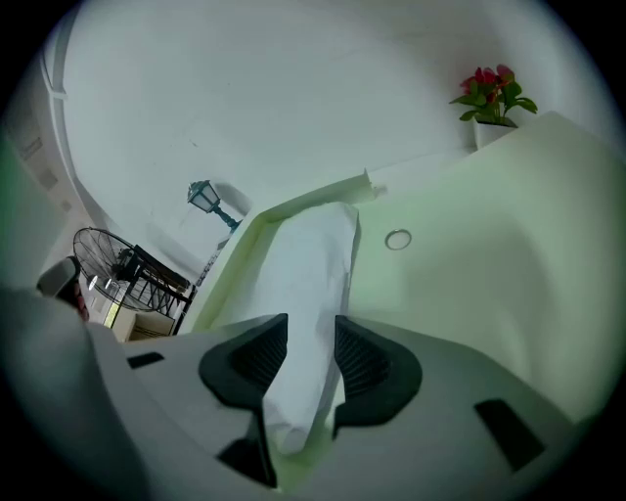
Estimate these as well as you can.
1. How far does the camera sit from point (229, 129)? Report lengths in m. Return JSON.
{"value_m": 0.232}
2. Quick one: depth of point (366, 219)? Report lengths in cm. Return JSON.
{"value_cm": 19.1}
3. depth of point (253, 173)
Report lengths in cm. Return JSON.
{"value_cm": 31.0}
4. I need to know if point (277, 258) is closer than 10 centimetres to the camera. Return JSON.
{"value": false}
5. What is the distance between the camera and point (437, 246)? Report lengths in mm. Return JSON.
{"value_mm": 121}
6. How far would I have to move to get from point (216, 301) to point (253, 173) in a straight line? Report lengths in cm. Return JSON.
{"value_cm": 28.1}
